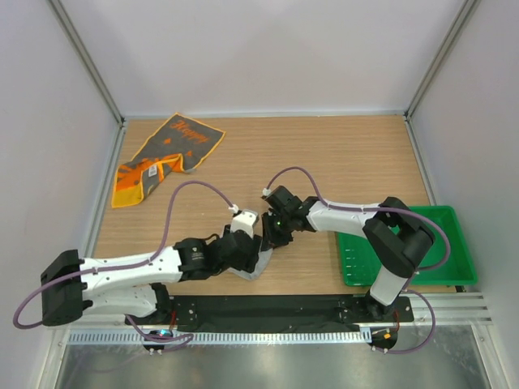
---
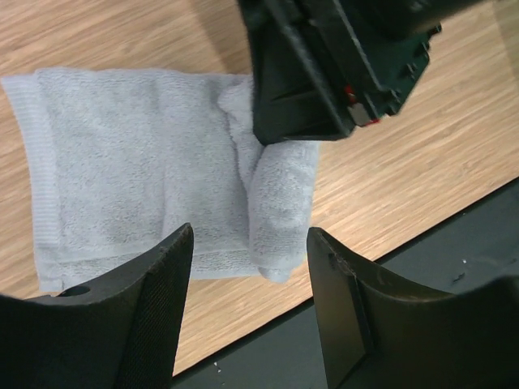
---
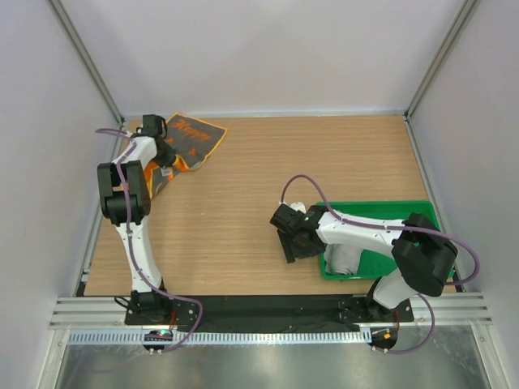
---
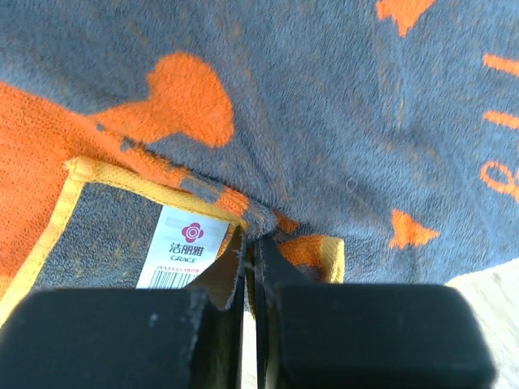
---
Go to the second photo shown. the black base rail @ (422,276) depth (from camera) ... 10.1 in
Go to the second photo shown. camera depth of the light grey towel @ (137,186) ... 8.1 in
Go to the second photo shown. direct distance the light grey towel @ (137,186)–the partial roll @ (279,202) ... 3.7 in
